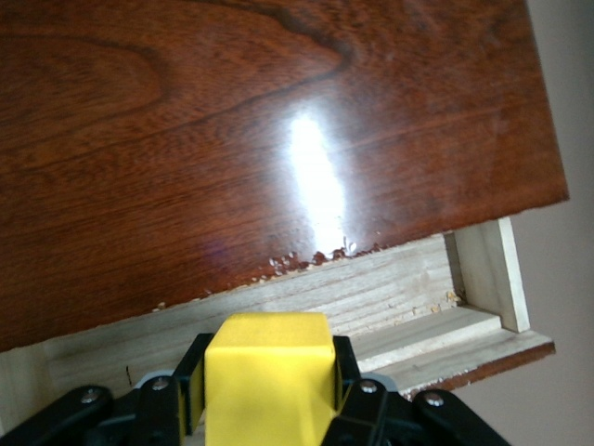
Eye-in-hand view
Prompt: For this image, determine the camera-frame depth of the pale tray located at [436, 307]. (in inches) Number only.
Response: 11.2

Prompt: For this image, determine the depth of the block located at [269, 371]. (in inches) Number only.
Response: 5.2

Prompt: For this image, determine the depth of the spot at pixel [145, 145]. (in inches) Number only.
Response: 6.4

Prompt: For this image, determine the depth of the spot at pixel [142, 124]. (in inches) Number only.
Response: 6.4

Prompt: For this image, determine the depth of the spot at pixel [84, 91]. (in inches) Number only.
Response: 6.2

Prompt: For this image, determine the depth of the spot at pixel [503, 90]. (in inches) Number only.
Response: 7.9

